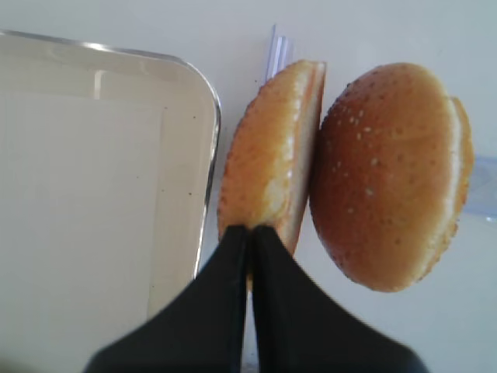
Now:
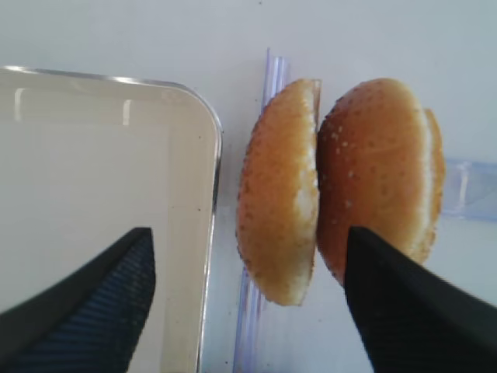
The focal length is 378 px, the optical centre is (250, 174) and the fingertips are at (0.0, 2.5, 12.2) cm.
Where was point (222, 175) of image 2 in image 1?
[218, 159]
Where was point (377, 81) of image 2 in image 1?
[399, 65]
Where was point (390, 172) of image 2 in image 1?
[419, 161]
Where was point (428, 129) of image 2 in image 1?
[457, 118]
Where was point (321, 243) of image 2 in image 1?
[330, 232]
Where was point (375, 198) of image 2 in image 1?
[401, 187]
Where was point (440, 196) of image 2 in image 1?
[466, 187]
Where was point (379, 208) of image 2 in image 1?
[404, 198]
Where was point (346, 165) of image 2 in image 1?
[369, 152]
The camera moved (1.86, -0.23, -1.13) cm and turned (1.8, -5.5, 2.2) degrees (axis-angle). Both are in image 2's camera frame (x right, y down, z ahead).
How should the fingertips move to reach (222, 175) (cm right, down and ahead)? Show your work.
Match in image 1: (218, 159)
Lens distortion: small
Corrected for the turn = (218, 159) rotated by (-1.8, 5.5, -2.2) degrees = (254, 171)
Disparity in x = 254 - 222 = 32 px
Pixels from centre = 254 - 250 = 4 px
Depth = (focal length × move right - pixels from centre × move ahead) / disparity = (378 × 1.86 - 4 × (-1.13)) / 32 = (703.08 - (-4.52)) / 32 = 707.6 / 32 = 22.1 cm
Right of the camera = (x - centre x) × depth / focal length = (222 - 250) × 22.1 / 378 = -1.6 cm
Down from the camera = (y - centre y) × depth / focal length = (175 - 174) × 22.1 / 378 = 0.1 cm
From the fingertips = (right, down, depth) - fingertips = (-1.6, 0.1, 22.1) - (0.0, 2.5, 12.2) = (-1.6, -2.4, 9.9) cm
Between the fingers? no
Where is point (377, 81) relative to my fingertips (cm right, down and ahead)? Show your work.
Match in image 1: (399, 65)
Lens distortion: small
Corrected for the turn = (399, 65) rotated by (-1.8, 5.5, -2.2) degrees = (437, 67)
Disparity in x = 437 - 377 = 60 px
Pixels from centre = 437 - 250 = 187 px
Depth = (focal length × move right - pixels from centre × move ahead) / disparity = (378 × 1.86 - 187 × (-1.13)) / 60 = (703.08 - (-211.31)) / 60 = 914.39 / 60 = 15.2 cm
Right of the camera = (x - centre x) × depth / focal length = (377 - 250) × 15.2 / 378 = 5.1 cm
Down from the camera = (y - centre y) × depth / focal length = (81 - 174) × 15.2 / 378 = -3.7 cm
From the fingertips = (right, down, depth) - fingertips = (5.1, -3.7, 15.2) - (0.0, 2.5, 12.2) = (5.1, -6.2, 3.0) cm
Between the fingers? no
